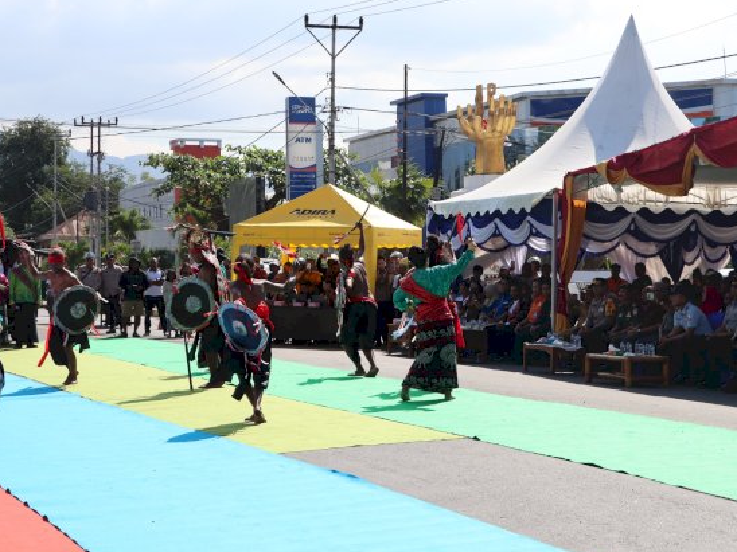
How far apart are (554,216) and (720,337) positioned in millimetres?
4724

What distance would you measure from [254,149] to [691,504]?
6325cm

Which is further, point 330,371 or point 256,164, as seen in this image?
point 256,164

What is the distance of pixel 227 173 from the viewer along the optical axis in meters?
69.9

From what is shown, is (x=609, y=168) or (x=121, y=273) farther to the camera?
(x=121, y=273)

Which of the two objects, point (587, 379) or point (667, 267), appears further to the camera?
point (667, 267)

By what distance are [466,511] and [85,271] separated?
71.0ft

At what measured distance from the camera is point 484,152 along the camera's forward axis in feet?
162

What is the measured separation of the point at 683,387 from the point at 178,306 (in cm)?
718

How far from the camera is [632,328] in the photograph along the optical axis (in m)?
18.4

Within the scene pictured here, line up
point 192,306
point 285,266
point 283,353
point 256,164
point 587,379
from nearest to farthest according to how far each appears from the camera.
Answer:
point 192,306, point 587,379, point 283,353, point 285,266, point 256,164

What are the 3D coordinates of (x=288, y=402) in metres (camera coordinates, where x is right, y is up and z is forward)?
(-0.95, -1.50, 14.49)

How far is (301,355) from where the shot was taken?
891 inches

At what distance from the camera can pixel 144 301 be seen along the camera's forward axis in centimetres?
2958

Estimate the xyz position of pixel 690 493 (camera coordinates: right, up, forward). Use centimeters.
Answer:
(226, -153, 855)

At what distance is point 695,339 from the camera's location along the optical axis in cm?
1698

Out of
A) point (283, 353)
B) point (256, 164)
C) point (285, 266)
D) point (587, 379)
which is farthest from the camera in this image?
point (256, 164)

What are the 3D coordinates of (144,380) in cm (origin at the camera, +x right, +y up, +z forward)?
(-322, -151, 1757)

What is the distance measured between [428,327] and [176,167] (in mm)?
57829

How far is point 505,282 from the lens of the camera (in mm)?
22795

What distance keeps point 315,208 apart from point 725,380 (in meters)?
14.9

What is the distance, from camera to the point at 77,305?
1614cm

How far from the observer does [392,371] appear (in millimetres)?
18961
